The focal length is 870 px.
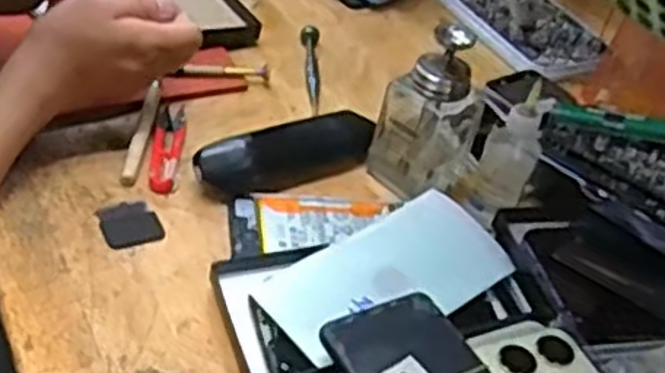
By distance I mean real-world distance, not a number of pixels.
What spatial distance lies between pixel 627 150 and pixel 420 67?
16.3cm

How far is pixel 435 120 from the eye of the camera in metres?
0.626

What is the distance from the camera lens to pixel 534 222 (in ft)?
1.968

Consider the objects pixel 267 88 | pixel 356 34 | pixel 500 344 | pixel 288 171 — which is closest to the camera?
pixel 500 344

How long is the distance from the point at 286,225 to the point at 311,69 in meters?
0.197

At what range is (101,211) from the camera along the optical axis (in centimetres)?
57.9

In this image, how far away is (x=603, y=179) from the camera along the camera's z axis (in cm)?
62.9

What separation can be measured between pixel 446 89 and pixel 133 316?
0.256m

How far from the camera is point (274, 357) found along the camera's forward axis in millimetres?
501

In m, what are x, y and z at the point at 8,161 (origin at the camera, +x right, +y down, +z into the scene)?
(-0.217, -0.017, 0.559)

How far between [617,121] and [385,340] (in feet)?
0.930

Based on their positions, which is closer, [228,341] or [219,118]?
[228,341]

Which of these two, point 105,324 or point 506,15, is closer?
point 105,324

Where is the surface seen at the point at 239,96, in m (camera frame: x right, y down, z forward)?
(-0.076, -0.073, 0.704)

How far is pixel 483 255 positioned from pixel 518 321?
0.205ft

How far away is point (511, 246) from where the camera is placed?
58.6cm

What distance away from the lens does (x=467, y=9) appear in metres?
0.838

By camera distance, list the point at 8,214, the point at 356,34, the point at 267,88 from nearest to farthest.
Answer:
the point at 8,214 → the point at 267,88 → the point at 356,34

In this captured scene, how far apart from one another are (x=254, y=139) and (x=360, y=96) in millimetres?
157

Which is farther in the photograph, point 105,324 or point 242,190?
point 242,190

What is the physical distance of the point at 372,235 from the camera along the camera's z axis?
1.875 ft

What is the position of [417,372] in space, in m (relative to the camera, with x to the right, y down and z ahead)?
(0.043, 0.097, 0.467)

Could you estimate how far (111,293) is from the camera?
52.6 centimetres
